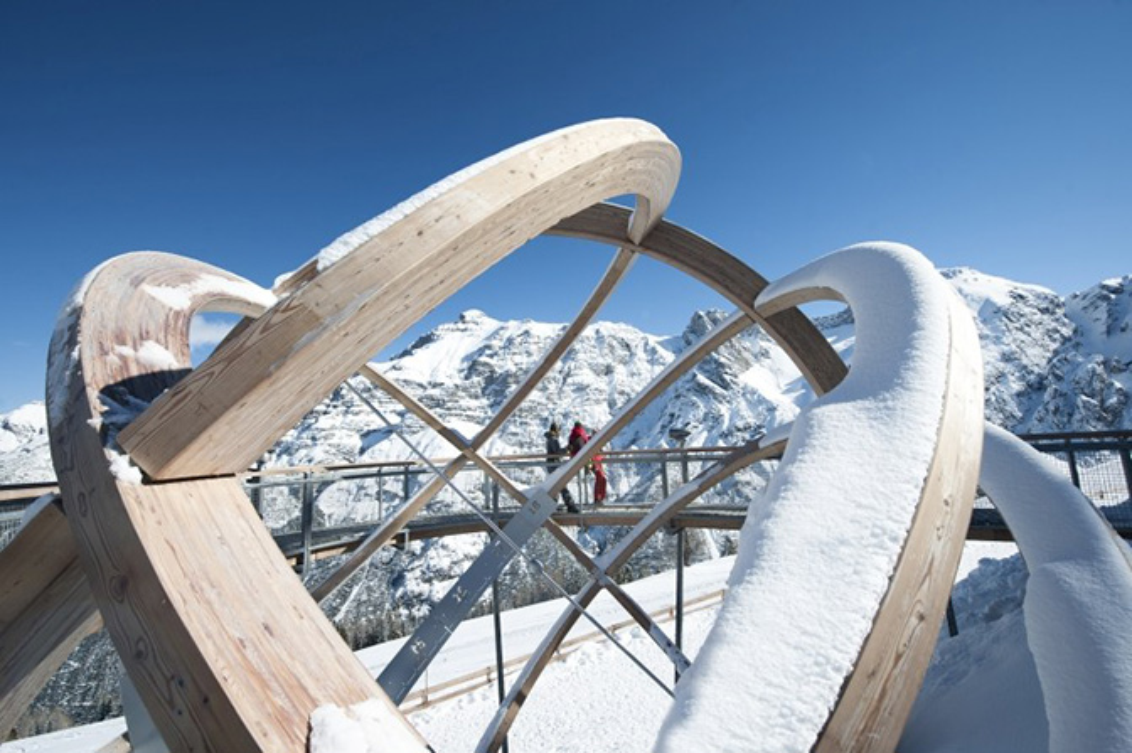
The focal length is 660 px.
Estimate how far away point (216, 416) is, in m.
2.303
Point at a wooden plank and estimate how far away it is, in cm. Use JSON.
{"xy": [391, 292], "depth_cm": 240.3}
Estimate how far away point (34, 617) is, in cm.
264.6
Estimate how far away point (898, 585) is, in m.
1.997
